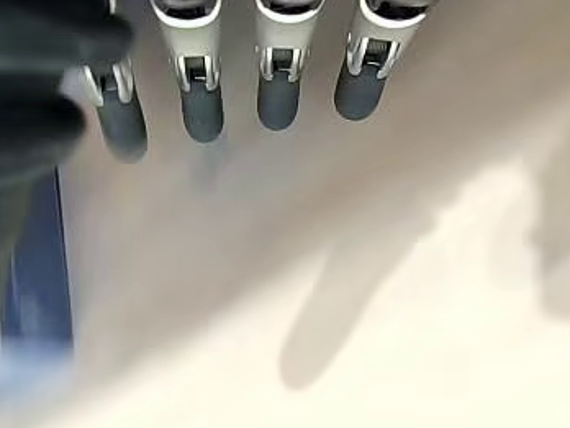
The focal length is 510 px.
Prompt: Estimate how far the spot at (212, 58) lies from the spot at (97, 322) in the physical scene.
A) 159 millimetres
B) 244 millimetres
Response: A)

Prompt: From this vantage point, how far off is the spot at (212, 58)?
A) 273 millimetres
B) 157 millimetres
C) 822 millimetres
D) 473 millimetres
Response: B)

Prompt: Please tell me the depth of the spot at (197, 250) as seen from the camera.
A) 491 millimetres
B) 2358 millimetres
C) 1077 millimetres
D) 224 millimetres
Response: D)

Prompt: Please tell me the depth of the spot at (241, 163) as seen from the camera.
A) 376 millimetres
B) 69 millimetres
C) 214 millimetres
D) 122 millimetres
Response: C)

Prompt: distance camera the spot at (97, 322)
A) 253 millimetres
B) 434 millimetres
Response: A)

Prompt: Compare the depth of the spot at (71, 422) and the spot at (200, 325); which is closer to the camera?
A) the spot at (71, 422)
B) the spot at (200, 325)
Response: B)

